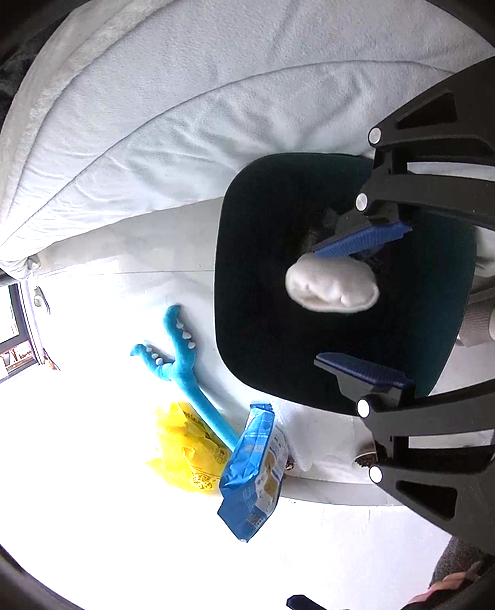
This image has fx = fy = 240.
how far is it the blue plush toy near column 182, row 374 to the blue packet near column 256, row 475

Roughly 343 millimeters in a straight line.

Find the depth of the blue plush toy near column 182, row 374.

The depth is 600 millimeters.

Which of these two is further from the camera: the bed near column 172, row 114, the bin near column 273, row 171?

the bin

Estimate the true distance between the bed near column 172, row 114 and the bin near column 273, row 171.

Looks like 98 millimeters.

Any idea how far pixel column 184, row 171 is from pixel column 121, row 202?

roughly 108 millimeters

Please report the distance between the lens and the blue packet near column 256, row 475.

357 millimeters.

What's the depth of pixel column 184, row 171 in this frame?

I'd say 162 millimeters.

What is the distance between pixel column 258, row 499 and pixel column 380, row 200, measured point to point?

Approximately 542 millimeters.

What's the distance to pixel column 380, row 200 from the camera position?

I'd say 64 millimeters.

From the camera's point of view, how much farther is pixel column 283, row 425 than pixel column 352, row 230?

My estimate is 476 millimeters.

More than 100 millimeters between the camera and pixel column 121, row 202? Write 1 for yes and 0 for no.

1

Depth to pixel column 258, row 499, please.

Looks like 371 millimeters.

